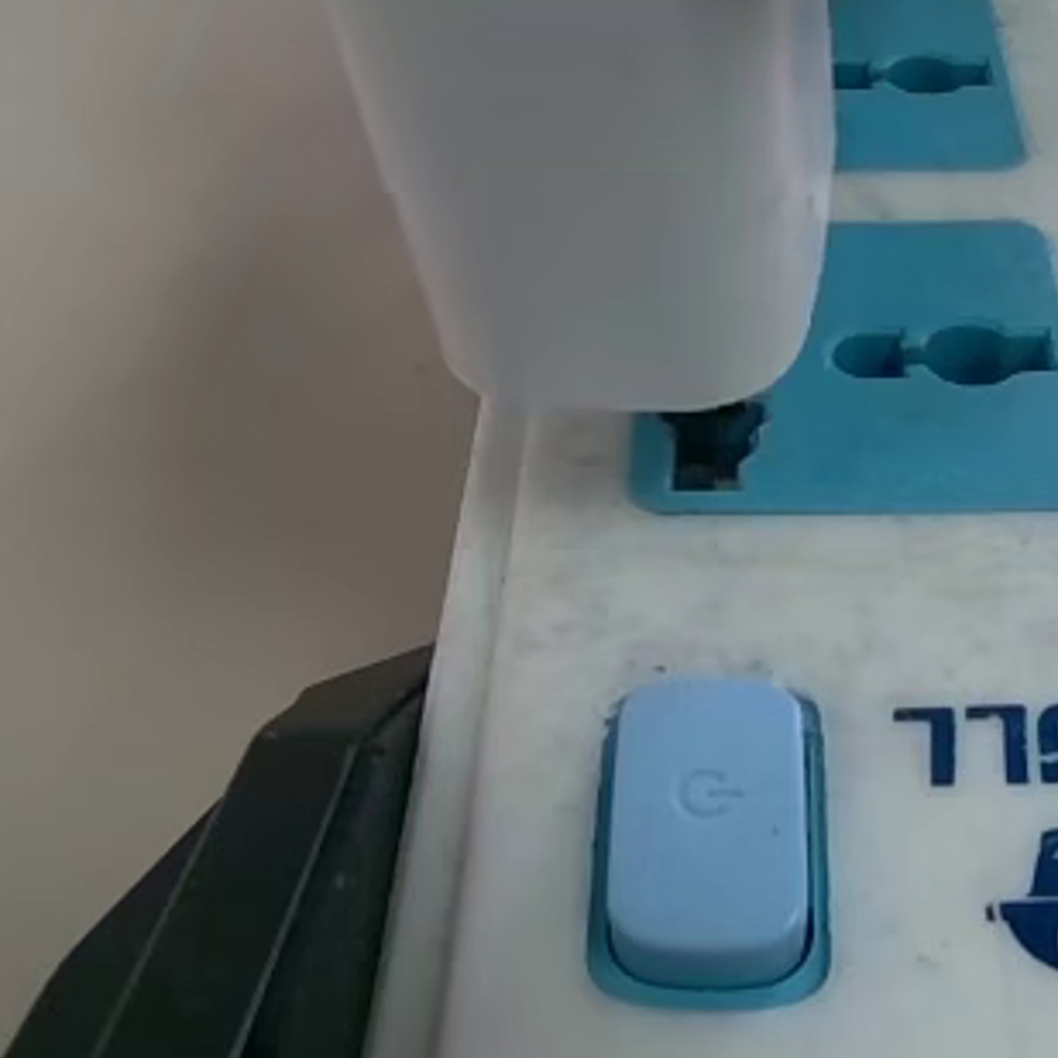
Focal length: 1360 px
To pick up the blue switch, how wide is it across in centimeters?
Maybe 1.3 centimetres.
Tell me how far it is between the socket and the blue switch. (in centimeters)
It comes to 3.7 centimetres.
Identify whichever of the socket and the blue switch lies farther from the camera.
Farther: the socket
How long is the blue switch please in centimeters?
It's about 1.9 centimetres long.
